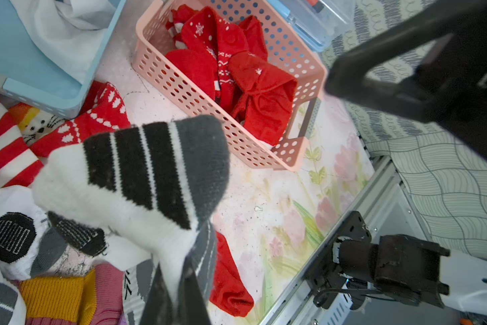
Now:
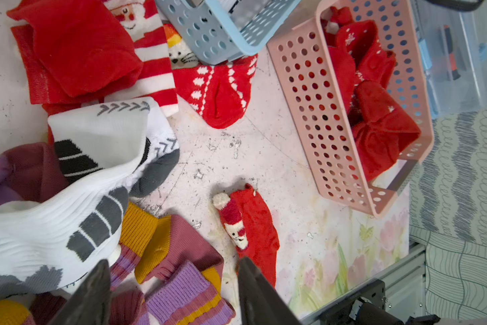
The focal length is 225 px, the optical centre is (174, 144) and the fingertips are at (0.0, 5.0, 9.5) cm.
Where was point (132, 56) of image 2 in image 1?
out of view
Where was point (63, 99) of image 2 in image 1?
out of view
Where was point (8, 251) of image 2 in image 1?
out of view
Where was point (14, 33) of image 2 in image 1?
out of view
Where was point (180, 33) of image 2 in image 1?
[33, 106]
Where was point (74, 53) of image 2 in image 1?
out of view
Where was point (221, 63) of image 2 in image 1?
[81, 113]
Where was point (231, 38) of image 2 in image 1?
[45, 104]
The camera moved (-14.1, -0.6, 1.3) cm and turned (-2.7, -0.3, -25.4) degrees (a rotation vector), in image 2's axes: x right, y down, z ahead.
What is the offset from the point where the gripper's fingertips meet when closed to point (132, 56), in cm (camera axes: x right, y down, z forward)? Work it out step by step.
Same point in image 1: out of view, so can't triangulate
Depth: about 19.4 cm
Right of the camera: about -3.7 cm
Down from the camera: about -7.1 cm
From the fingertips = (right, down, depth) - fingertips = (-3.7, -7.1, 19.4) - (0.0, 5.0, 9.5) = (-3.7, -12.1, 9.9) cm
Between the fingers? no
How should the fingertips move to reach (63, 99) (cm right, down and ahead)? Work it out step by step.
Same point in image 1: out of view, so can't triangulate
Depth: about 19.9 cm
Right of the camera: about -9.9 cm
Down from the camera: about -3.7 cm
From the fingertips = (right, down, depth) - fingertips = (-9.9, -3.7, 19.9) - (0.0, 5.0, 9.5) = (-9.9, -8.7, 10.4) cm
Between the fingers? no
